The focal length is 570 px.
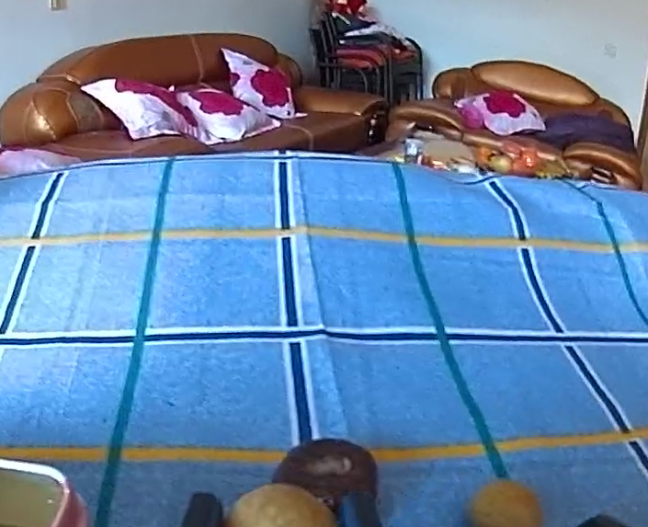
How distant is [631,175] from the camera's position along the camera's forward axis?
2.884m

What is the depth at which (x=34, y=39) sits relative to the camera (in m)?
2.234

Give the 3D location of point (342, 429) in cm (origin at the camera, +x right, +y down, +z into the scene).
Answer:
(0.8, 6.9, 22.6)

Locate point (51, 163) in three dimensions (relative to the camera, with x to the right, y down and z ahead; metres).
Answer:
(-0.694, -0.284, 1.323)

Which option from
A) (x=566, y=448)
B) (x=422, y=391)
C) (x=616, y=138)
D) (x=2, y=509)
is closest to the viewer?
(x=2, y=509)

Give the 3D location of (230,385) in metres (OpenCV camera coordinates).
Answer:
(-0.042, 0.054, 0.245)

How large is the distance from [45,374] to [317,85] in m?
3.993

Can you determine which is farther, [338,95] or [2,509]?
[338,95]

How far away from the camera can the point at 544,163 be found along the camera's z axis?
2.089 m

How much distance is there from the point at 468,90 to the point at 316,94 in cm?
101.9

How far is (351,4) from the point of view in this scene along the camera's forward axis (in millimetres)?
3882

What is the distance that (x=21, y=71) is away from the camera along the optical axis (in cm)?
222.0

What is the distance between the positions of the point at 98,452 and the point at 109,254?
0.464 feet

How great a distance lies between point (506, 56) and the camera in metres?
3.828

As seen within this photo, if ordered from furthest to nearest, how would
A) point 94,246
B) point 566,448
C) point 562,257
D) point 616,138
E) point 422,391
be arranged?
point 616,138, point 562,257, point 94,246, point 422,391, point 566,448

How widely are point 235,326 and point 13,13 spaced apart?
100.41 inches

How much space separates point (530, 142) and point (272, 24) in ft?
6.524

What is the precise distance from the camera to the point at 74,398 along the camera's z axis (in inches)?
8.97

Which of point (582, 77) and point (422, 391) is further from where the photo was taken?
point (582, 77)

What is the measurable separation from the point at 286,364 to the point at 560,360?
148 mm

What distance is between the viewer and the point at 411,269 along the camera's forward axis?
32.9cm

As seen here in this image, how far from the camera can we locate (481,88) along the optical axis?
3.551m
